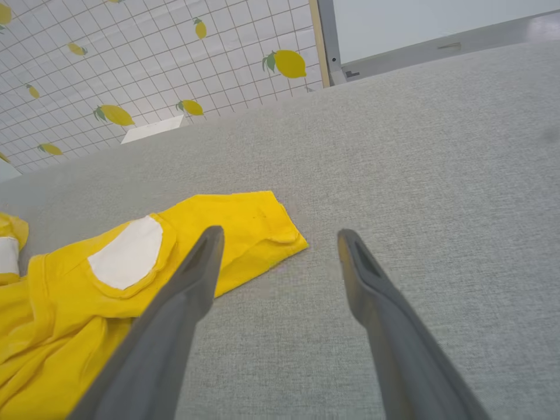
How far from the camera would you say the point at (189,396) is in centimetres? Tell me briefly. Answer: 18.4 centimetres, roughly.
Taking depth into account, what's the distance between the point at (520,317) and the point at (318,364) in centimetres? Tell me briefly. Answer: approx 11.8 centimetres
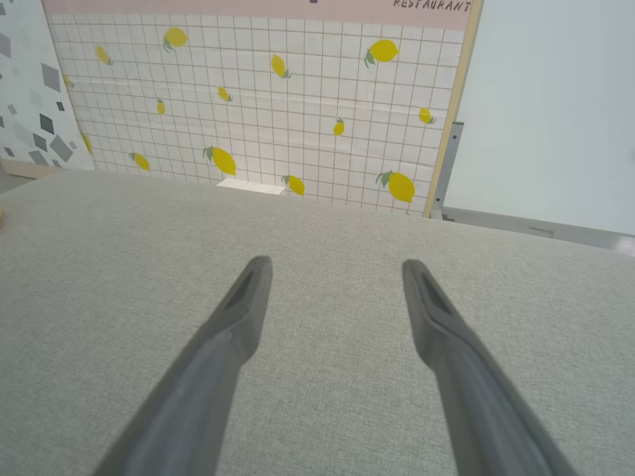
How far from the camera would you say the point at (39,154) is in centimetres? Tell me briefly. Answer: 128.5 centimetres, roughly.
Taking depth into account, what's the distance between the point at (39,154) and the point at (237,152) in centimetres? Tell me briefly. Answer: approx 87.8 centimetres
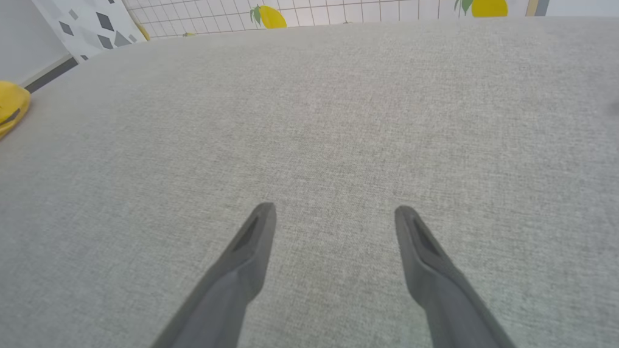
How far from the camera would you say the point at (467,190) is in centimetres? Tell me briefly. Answer: 14.2 centimetres, roughly.
Taking depth into account, what's the distance between the point at (123,165) and the point at (467,190) in centimetres? Tell me briefly. Answer: approx 22.7 centimetres
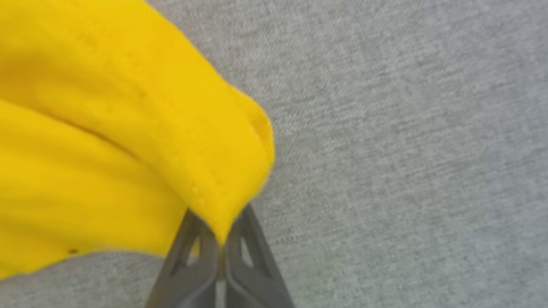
How far from the camera would you say the point at (485,16) is in centimetres? Tell me briefly. Answer: 12.3 centimetres, roughly.
Taking depth into account, what's the distance between the point at (449,262) and the point at (511,90) in centimetres? Tell me briefly. Answer: approx 4.6 centimetres
